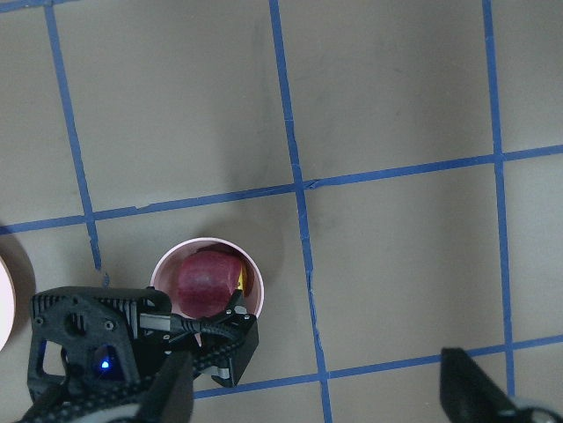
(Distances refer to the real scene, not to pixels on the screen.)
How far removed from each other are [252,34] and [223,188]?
0.563 feet

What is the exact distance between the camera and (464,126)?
46.9cm

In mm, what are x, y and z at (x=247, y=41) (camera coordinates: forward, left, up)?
(449, 38, 188)

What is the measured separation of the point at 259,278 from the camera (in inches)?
16.77

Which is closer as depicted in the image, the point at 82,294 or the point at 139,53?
the point at 82,294

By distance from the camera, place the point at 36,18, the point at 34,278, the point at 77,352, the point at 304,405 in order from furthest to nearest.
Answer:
1. the point at 304,405
2. the point at 34,278
3. the point at 36,18
4. the point at 77,352

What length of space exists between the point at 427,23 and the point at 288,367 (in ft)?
1.412

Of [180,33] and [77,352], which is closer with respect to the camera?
[77,352]

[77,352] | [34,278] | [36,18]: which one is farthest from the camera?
[34,278]

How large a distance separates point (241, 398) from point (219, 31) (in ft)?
1.416

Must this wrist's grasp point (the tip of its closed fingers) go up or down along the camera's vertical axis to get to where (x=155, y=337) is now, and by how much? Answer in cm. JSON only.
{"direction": "down", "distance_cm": 3.4}

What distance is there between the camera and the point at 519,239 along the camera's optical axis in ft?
1.605

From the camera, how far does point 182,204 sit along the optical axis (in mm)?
470

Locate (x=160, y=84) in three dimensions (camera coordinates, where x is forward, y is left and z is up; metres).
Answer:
(0.452, 0.135, 0.142)

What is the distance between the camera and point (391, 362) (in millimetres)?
504

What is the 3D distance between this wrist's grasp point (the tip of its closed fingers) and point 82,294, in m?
0.198

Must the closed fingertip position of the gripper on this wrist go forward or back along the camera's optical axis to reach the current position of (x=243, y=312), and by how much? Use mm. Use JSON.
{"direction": "forward", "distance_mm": 200}

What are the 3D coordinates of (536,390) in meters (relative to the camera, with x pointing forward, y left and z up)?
(0.516, -0.322, -0.226)

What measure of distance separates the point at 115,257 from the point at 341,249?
0.264m

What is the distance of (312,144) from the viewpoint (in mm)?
466

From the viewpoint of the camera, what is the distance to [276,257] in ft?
1.581

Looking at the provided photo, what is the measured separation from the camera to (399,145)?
0.469 metres

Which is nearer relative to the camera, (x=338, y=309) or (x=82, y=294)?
(x=82, y=294)

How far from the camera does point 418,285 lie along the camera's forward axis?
0.492 meters

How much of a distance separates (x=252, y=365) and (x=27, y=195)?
1.076 feet

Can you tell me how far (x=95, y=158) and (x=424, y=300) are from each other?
1.375 feet

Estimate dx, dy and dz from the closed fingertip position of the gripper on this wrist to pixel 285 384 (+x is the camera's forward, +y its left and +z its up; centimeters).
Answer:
(34.2, 0.9, -15.3)
